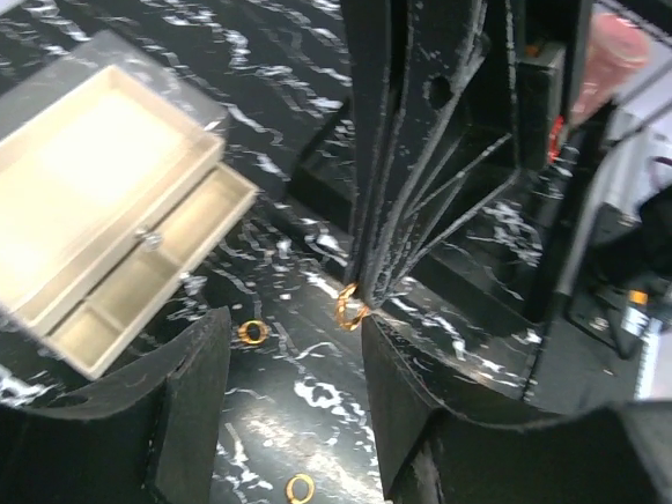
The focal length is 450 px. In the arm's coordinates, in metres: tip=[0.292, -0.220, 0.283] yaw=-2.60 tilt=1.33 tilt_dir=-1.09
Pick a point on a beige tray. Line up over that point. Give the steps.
Beige tray: at (32, 222)
Where the gripper would land: (232, 424)
Gap right in the image ≈ -0.168 m
Gap up in the image ≈ 0.132 m
Image right, in the arm's axes = (cos(yaw), sin(yaw)) = (cos(-2.60), sin(-2.60)) = (-0.857, -0.516)
Image up, in the arm's axes = (-sin(yaw), cos(yaw)) = (0.516, -0.857)
Move = gap right · image right + gap up · image up = -0.168 · (-0.857, -0.516) + 0.132 · (0.516, -0.857) = (0.212, -0.026) m
New position = tip + move = (0.292, -0.220) + (0.212, -0.026) = (0.504, -0.246) m
Length of the move = √(0.212² + (-0.026)²) = 0.214 m
Lined up already (within 0.02 m)? 0.214 ≥ 0.02, so no
